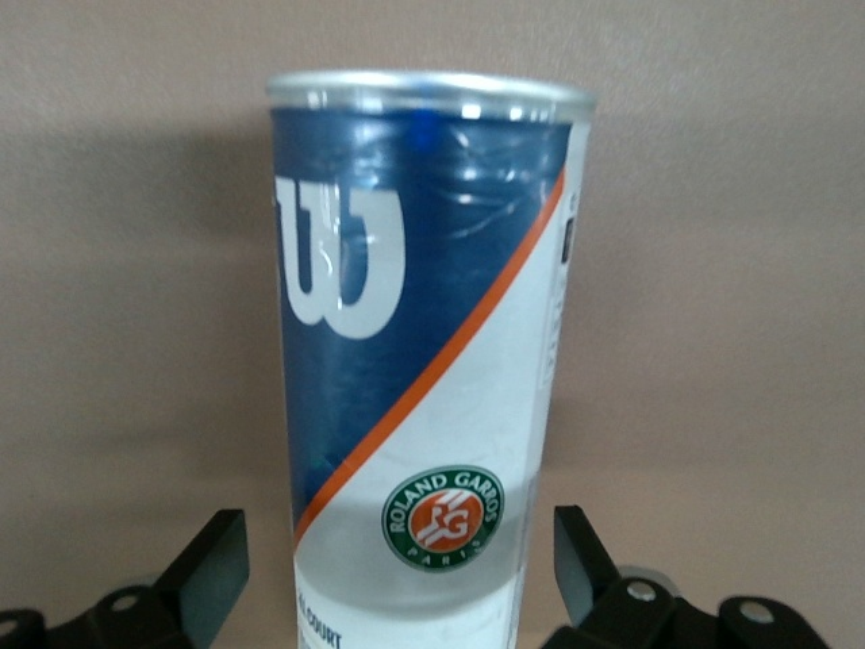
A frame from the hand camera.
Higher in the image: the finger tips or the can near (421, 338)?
the can near (421, 338)
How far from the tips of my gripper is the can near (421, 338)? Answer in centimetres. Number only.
8.1
